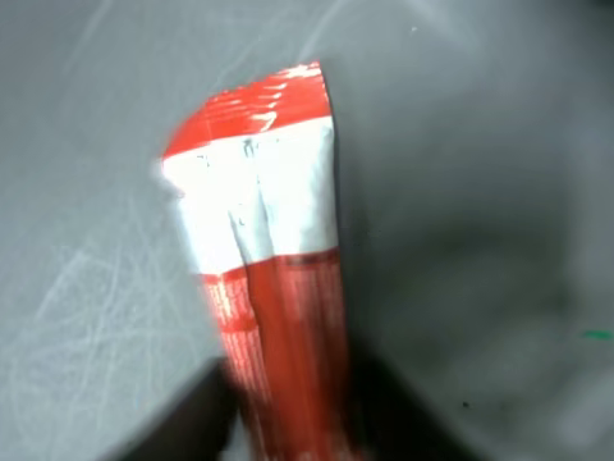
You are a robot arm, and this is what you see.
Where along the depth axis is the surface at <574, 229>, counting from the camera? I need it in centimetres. It's 8.7cm away.
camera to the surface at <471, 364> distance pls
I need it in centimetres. The camera is 9.4cm from the surface at <471, 364>.
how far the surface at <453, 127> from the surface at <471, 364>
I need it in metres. 0.052m or so.
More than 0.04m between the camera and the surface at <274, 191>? yep
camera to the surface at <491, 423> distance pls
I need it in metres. I'd estimate 0.096m.
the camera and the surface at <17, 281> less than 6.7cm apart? nope
